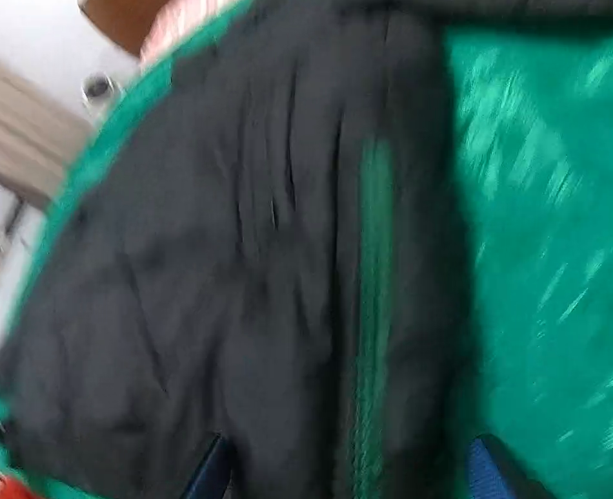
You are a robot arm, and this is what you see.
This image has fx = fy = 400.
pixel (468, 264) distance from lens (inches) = 4.9
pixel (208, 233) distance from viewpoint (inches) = 7.0
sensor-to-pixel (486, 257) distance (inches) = 4.8
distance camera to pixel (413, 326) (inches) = 3.8
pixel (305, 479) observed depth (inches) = 3.4
